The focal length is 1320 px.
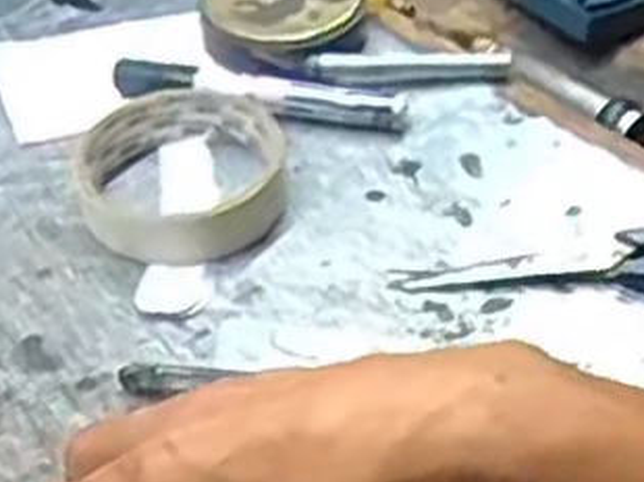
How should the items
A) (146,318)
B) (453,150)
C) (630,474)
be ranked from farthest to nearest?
(453,150)
(146,318)
(630,474)

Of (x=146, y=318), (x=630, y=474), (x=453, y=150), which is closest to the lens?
(x=630, y=474)

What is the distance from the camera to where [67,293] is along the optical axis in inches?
20.54

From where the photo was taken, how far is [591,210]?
52.9 centimetres

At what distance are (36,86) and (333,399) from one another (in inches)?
12.70

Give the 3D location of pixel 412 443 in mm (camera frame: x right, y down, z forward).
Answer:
(22, 50, 327)

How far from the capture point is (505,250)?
520mm

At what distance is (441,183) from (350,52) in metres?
0.098

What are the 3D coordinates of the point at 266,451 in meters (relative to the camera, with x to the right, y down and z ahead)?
(-0.014, 0.054, 0.341)

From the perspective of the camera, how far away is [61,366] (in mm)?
495

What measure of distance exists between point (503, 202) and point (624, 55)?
16.8 centimetres

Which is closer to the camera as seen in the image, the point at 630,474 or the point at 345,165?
the point at 630,474

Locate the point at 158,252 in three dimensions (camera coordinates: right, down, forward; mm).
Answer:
(-64, 5, 532)

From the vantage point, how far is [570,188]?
54.5 centimetres

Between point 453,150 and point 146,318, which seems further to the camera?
point 453,150

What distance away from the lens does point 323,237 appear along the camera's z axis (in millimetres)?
540

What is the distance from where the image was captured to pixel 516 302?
49.8 centimetres

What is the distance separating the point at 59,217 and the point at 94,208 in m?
0.022

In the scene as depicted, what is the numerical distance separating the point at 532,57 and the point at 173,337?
24.6 cm

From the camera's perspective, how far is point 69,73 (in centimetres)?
62.4

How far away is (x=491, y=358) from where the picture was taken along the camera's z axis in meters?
0.344

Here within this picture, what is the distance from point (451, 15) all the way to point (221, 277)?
0.795 ft
